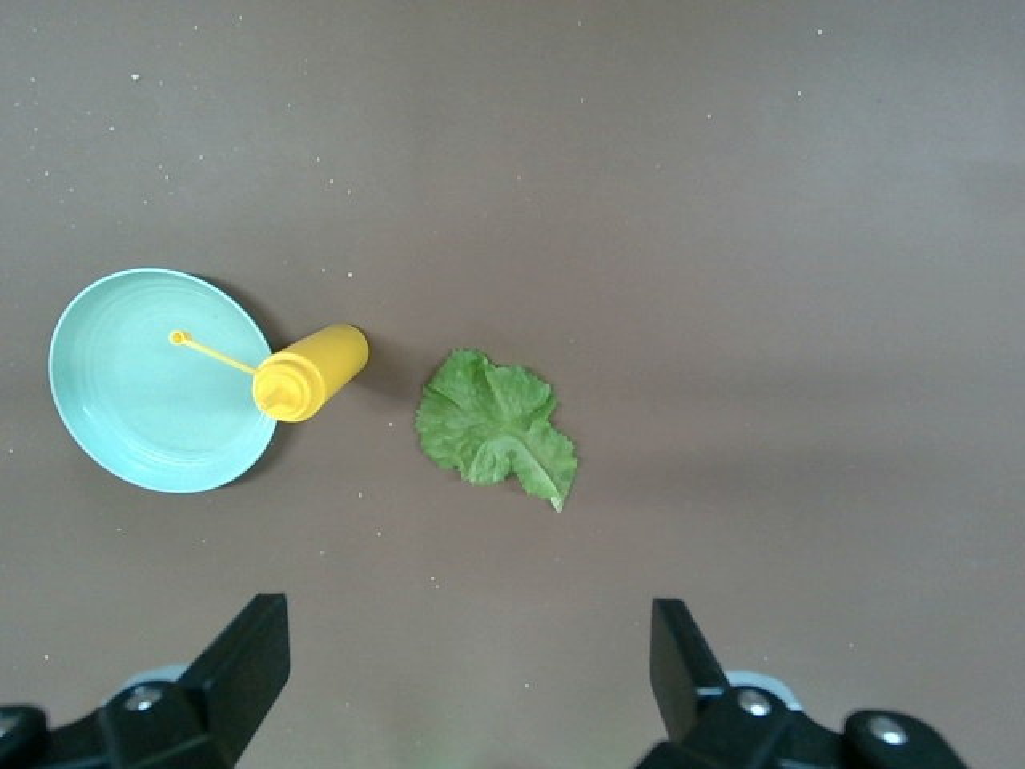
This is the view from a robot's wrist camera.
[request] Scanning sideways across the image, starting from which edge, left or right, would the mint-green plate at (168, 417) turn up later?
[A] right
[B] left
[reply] [A]
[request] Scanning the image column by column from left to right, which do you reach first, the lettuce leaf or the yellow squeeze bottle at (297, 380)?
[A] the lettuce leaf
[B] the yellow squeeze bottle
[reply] [B]
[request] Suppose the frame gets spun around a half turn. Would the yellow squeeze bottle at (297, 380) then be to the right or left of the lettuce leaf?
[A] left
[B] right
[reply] [B]
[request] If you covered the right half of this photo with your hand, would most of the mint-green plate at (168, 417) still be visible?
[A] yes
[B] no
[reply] [A]
